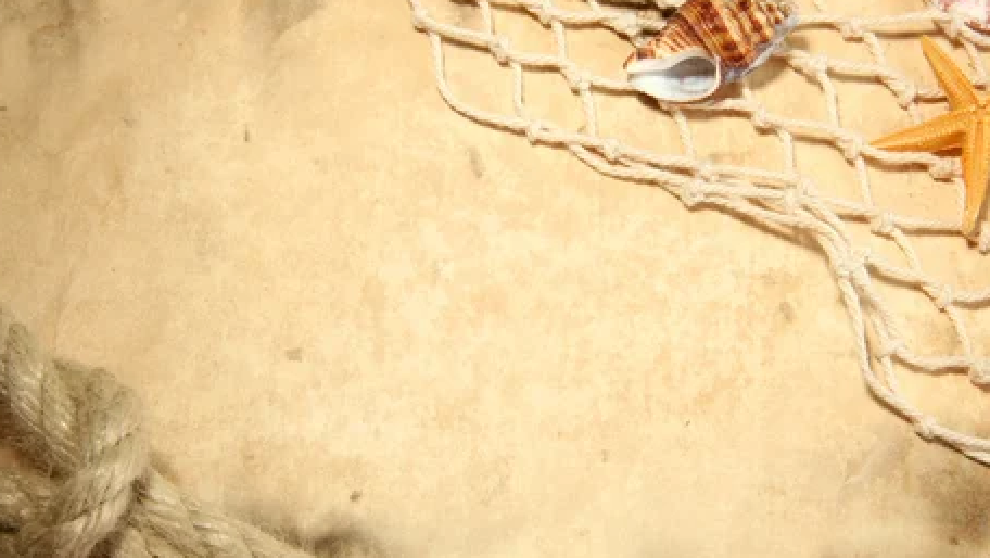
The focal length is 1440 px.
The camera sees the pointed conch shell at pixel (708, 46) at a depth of 46.4cm.
